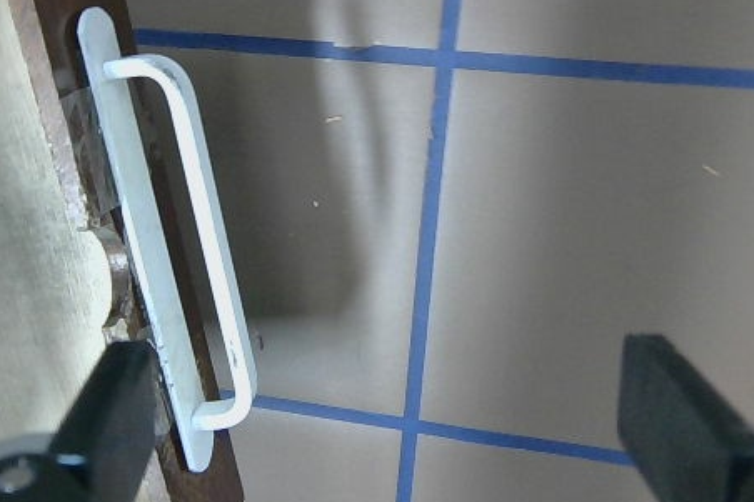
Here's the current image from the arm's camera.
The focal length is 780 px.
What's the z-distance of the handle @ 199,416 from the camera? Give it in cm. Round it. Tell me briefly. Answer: The distance between the lens and the handle @ 199,416 is 33 centimeters.
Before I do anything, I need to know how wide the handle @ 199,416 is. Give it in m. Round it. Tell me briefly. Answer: To fit around the handle @ 199,416, the fingers should spread 0.04 meters.
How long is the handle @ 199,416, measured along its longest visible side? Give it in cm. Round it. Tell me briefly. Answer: The actual length of the handle @ 199,416 is close to 16 centimeters.
